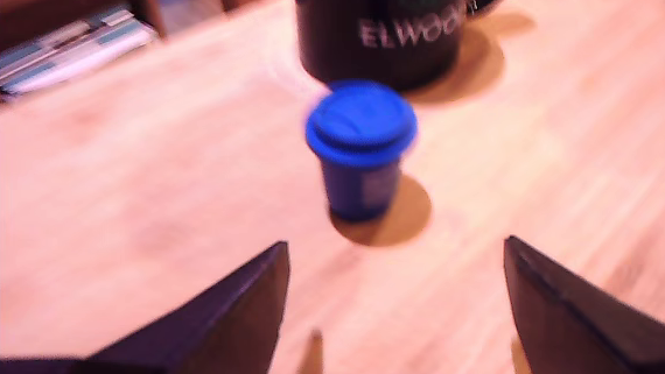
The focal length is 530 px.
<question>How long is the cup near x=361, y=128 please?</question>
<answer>4.8 centimetres</answer>
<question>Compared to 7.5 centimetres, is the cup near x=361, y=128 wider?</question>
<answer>no</answer>
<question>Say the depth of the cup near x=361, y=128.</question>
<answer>15.9 centimetres</answer>
